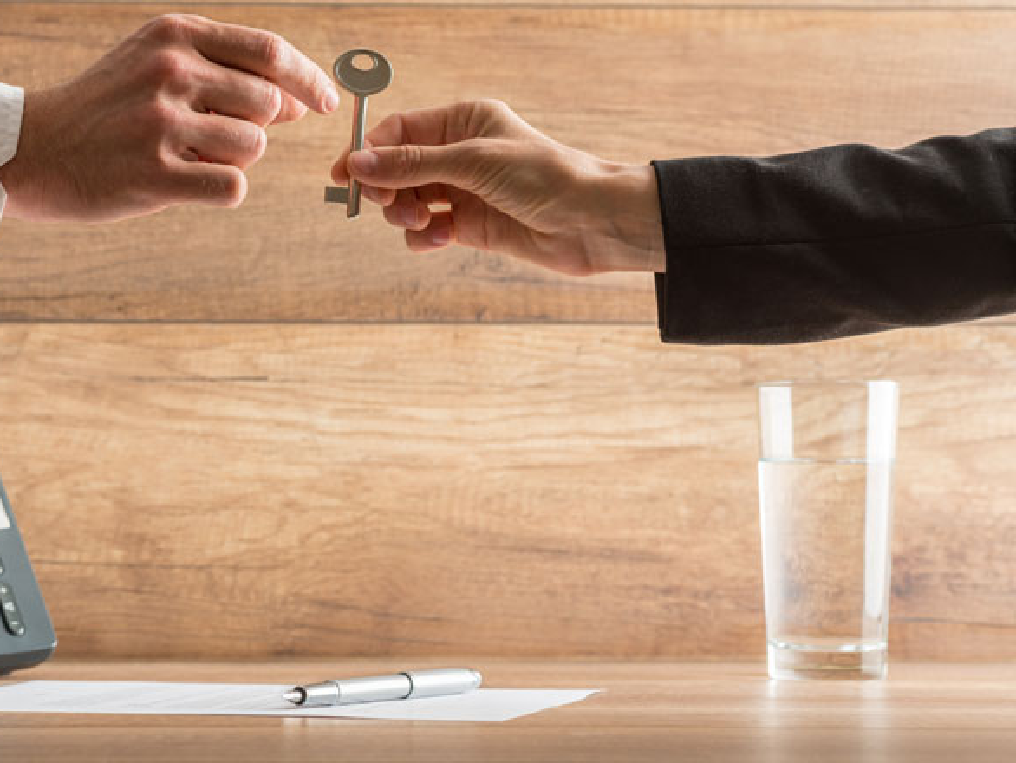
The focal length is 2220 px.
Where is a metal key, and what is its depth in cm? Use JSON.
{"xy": [361, 92], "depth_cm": 118.1}
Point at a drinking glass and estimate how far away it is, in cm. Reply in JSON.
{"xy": [827, 526], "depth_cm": 123.6}
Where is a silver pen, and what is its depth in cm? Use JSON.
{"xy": [385, 687], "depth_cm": 105.3}
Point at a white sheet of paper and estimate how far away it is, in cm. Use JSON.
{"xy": [227, 703], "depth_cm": 105.7}
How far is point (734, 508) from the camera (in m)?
1.377
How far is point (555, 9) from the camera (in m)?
1.412
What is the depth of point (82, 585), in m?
1.364
